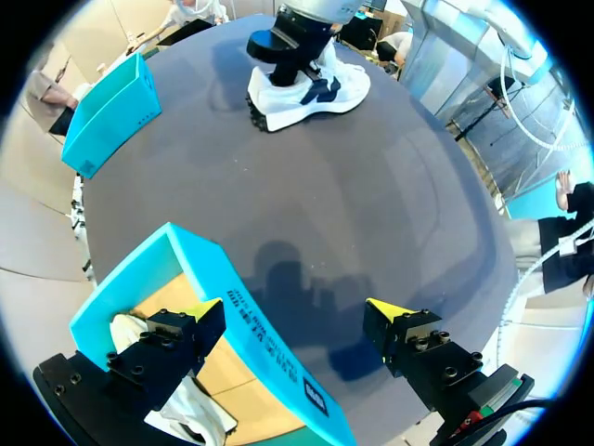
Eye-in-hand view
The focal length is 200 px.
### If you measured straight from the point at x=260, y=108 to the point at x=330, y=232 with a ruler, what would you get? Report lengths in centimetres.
Roughly 24.4 cm in a straight line.

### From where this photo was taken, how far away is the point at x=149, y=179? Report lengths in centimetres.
Its depth is about 31.8 cm.

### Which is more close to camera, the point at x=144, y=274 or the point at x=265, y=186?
The point at x=144, y=274, I think.

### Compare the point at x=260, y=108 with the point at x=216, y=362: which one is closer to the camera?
Going with the point at x=216, y=362.

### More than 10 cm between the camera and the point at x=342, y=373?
Yes.

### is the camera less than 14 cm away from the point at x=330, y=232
No.

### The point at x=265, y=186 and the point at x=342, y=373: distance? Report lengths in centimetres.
It's about 34.2 cm.

